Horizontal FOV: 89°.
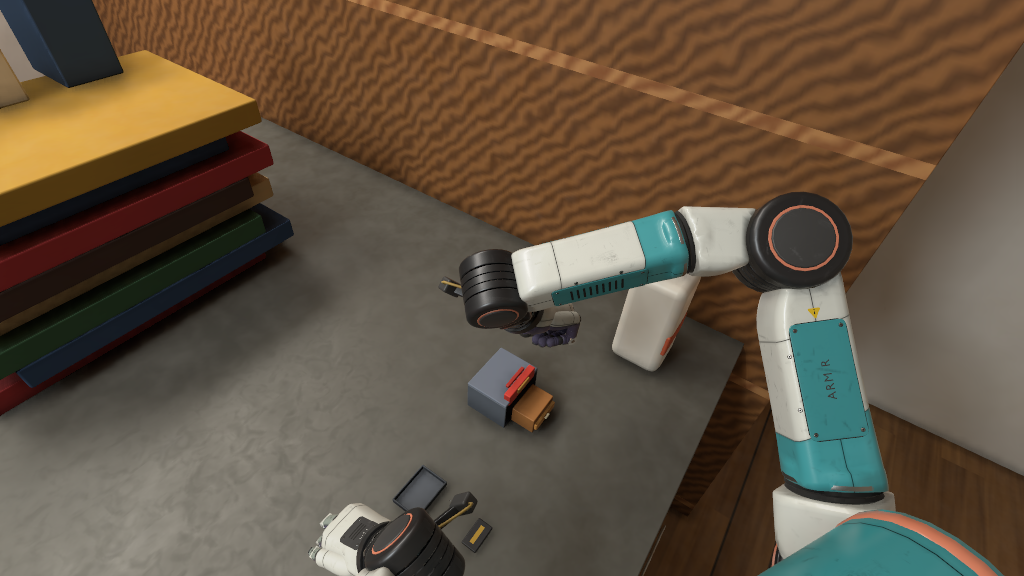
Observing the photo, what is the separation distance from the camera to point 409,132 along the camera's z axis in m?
1.299

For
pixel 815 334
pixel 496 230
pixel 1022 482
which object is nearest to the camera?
pixel 815 334

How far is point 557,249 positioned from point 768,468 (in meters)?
1.488

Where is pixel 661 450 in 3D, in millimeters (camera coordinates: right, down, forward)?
(255, 278, 886)

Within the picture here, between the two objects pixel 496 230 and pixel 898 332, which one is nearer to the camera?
pixel 496 230

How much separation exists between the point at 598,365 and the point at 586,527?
0.315m

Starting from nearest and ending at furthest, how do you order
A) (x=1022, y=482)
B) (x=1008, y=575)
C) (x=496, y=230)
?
(x=496, y=230) → (x=1008, y=575) → (x=1022, y=482)

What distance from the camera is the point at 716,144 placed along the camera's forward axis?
88.3cm

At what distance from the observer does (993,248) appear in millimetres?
1408

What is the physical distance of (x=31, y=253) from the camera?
76.0 cm

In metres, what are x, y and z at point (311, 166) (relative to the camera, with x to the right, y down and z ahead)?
(-0.564, -0.342, 1.460)

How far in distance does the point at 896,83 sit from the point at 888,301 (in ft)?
3.937

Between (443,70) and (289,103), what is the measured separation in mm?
642

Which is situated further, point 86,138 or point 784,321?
point 86,138

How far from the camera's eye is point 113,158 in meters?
0.796

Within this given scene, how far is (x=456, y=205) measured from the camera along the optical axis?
4.433ft

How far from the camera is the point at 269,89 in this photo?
154.0 centimetres

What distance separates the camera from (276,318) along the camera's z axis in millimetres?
1045

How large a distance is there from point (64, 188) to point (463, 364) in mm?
675

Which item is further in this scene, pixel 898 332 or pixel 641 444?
pixel 898 332

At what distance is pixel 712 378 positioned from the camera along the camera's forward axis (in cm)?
100.5

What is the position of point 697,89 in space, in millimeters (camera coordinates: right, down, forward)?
(305, -326, 851)

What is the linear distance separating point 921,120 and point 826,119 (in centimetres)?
11.3
